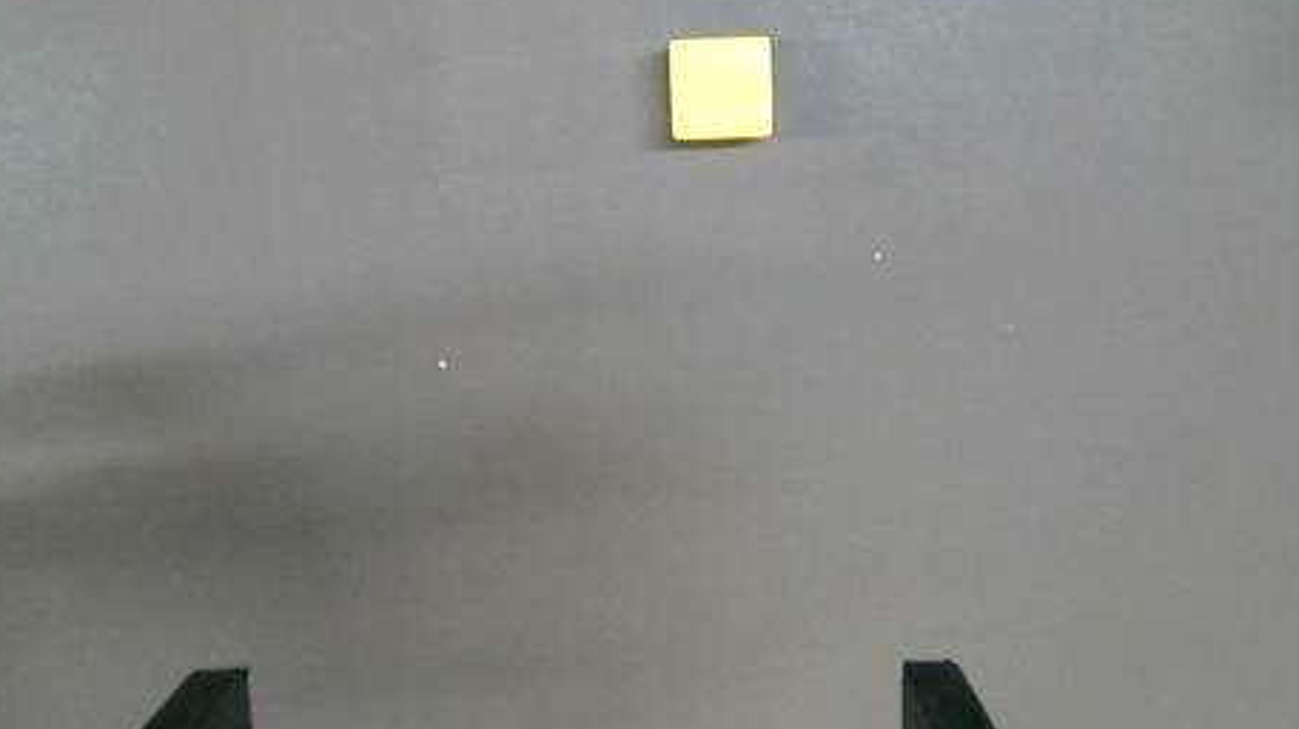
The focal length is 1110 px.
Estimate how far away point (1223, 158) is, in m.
0.585
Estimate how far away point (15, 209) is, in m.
0.607
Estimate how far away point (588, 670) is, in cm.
63.7
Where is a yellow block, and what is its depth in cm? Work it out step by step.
Position in the image: (716, 72)
Endpoints: (670, 88), (770, 88)
Span in pixels = 770 - 670 = 100 px
Physical span: about 4.9 cm
Depth = focal length * physical span / span in pixels = 1110 * 4.9 / 100 = 54.4 cm
